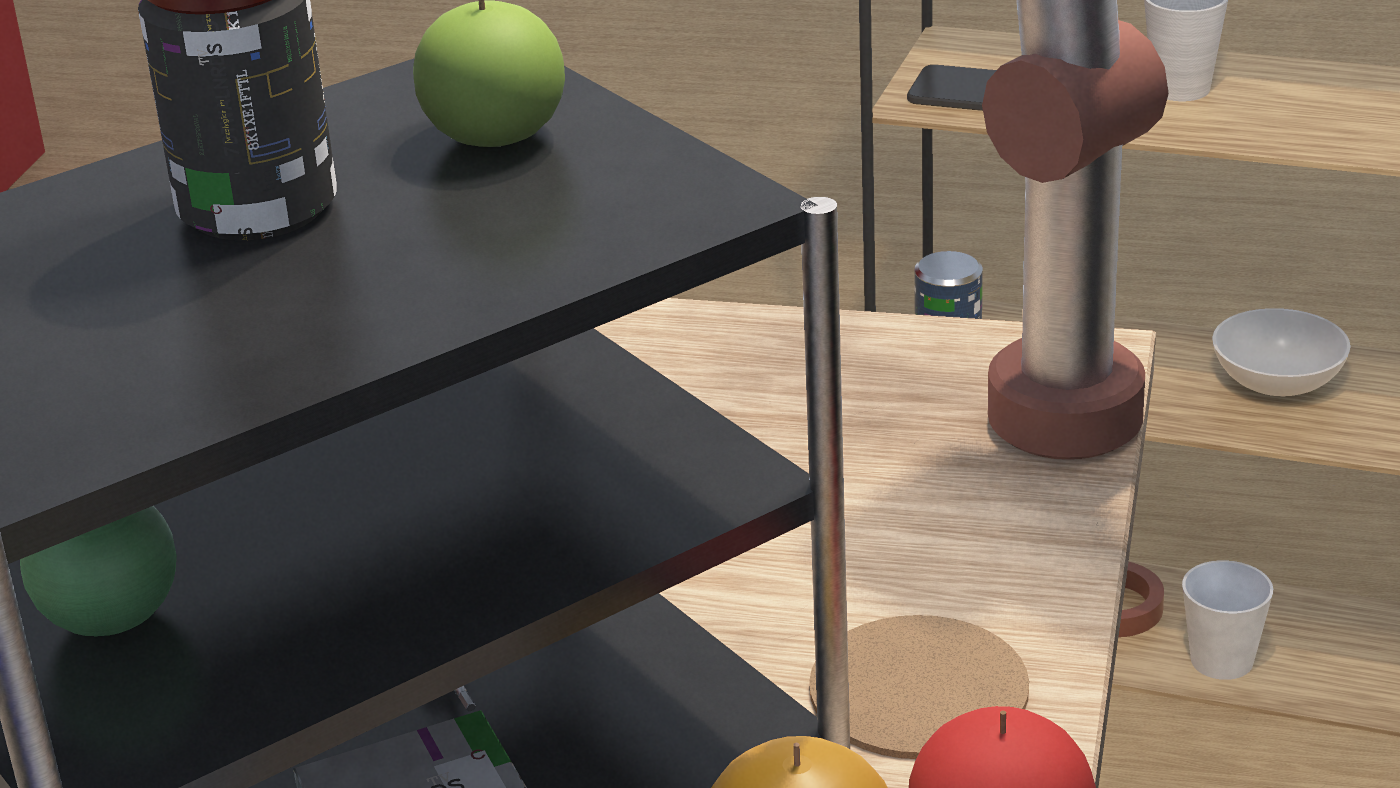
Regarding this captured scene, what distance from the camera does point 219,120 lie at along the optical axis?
91.6cm

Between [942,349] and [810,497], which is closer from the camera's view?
[810,497]

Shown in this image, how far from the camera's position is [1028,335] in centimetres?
128.0

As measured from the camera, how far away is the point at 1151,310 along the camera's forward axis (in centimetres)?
313.5

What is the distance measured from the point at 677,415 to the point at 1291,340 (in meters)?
1.479

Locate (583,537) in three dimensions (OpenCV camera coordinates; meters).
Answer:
(-0.047, 0.058, 0.995)

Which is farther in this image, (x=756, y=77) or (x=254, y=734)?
(x=756, y=77)

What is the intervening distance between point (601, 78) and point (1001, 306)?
1.432 meters

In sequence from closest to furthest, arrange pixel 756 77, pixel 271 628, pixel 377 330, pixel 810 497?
1. pixel 377 330
2. pixel 271 628
3. pixel 810 497
4. pixel 756 77

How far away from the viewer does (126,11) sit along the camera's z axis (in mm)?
4172

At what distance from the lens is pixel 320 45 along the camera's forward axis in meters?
4.004

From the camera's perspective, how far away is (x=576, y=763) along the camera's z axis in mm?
1077

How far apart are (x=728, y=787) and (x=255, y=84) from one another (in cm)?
33.2

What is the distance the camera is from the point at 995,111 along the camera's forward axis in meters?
1.215

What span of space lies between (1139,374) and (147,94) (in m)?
2.847

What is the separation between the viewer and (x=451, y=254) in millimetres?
931

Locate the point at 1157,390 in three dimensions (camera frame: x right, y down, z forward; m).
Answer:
(0.447, -0.003, 2.390)

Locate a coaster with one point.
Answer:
(923, 679)
